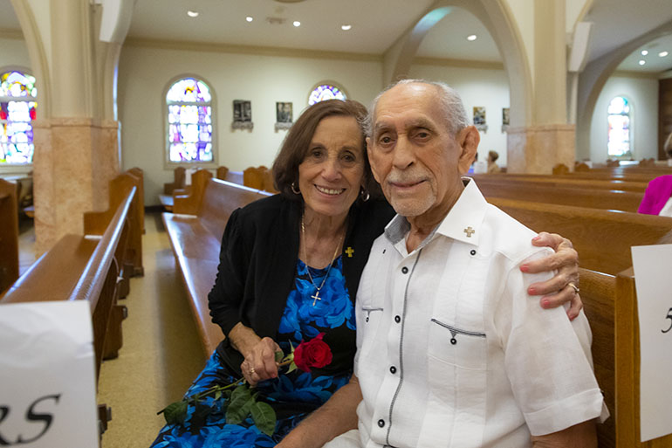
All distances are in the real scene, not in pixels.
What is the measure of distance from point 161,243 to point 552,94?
244 inches

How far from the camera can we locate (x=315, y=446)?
1.34 metres

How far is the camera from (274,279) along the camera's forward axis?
1557mm

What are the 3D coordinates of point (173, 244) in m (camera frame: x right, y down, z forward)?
(-1.35, 0.17, 4.26)

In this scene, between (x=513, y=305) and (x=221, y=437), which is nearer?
(x=513, y=305)

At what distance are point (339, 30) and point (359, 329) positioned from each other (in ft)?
38.2

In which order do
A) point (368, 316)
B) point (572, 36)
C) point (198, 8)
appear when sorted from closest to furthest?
1. point (368, 316)
2. point (572, 36)
3. point (198, 8)

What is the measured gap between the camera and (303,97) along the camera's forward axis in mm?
13836

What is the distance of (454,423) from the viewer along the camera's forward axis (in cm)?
105

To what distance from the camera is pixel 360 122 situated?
156 centimetres

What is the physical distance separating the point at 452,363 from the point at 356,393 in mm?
478

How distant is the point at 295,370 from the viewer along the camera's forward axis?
1559 millimetres

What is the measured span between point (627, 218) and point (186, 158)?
12.6 meters

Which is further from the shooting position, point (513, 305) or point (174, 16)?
point (174, 16)

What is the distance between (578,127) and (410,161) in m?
17.2

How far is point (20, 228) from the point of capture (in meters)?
9.80

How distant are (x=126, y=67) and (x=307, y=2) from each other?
4.88 metres

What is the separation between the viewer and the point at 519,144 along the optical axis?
8.05m

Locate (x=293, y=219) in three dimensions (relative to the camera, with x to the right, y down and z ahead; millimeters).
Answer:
(-136, -14, 1649)

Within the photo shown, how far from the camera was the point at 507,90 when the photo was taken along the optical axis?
1564cm

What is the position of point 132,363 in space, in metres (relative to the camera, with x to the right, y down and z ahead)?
(-1.22, 0.83, 3.06)

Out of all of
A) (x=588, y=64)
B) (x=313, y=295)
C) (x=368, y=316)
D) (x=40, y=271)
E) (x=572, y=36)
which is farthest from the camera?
(x=588, y=64)

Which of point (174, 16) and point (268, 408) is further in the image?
point (174, 16)
